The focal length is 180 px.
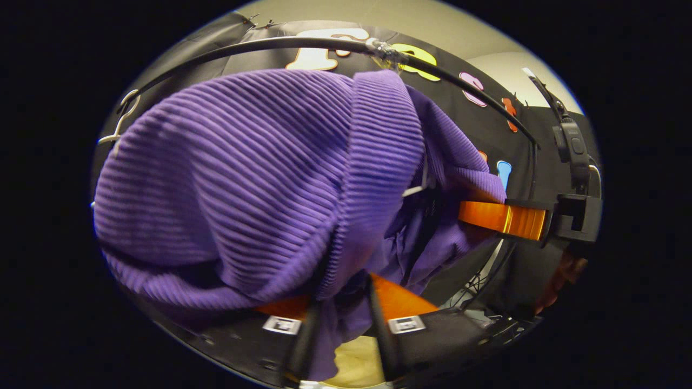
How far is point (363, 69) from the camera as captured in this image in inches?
15.47

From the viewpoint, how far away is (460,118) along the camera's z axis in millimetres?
466

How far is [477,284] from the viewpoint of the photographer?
930mm

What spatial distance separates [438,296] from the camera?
0.665 m

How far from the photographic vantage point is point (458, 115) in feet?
1.519

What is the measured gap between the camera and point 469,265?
24.98 inches

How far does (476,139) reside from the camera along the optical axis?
0.483 m

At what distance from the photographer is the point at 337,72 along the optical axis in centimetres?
38.8
